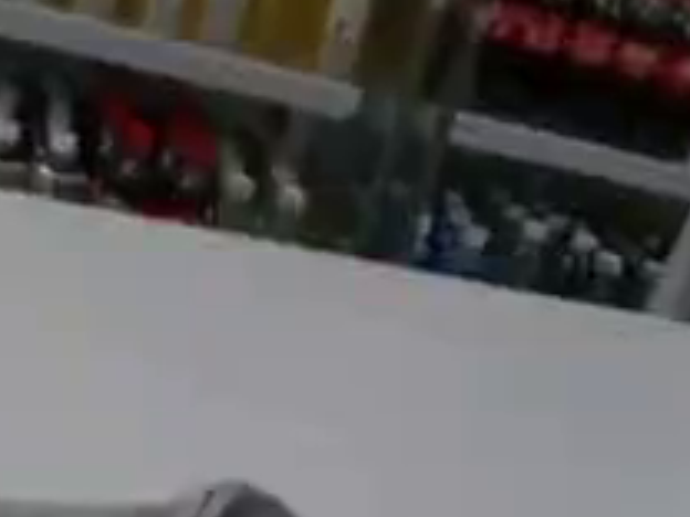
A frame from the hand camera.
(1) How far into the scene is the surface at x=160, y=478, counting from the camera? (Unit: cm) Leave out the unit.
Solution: 36
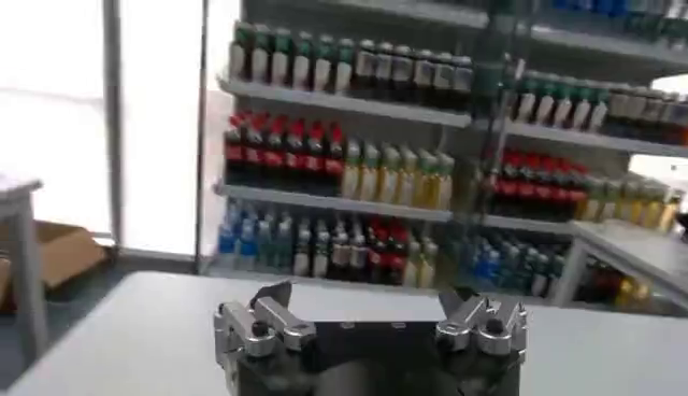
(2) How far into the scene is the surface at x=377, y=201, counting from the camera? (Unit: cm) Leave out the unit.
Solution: 133
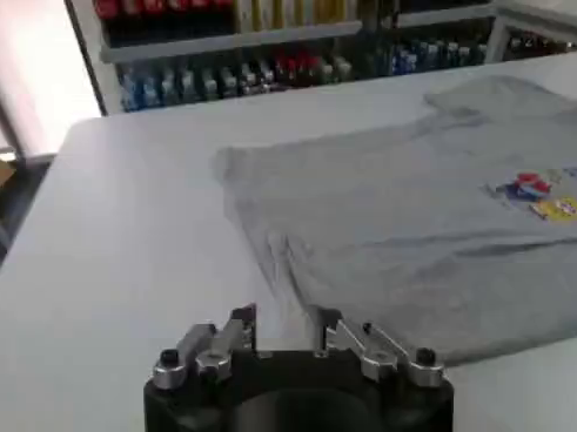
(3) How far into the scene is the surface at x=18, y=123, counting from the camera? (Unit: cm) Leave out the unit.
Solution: 183
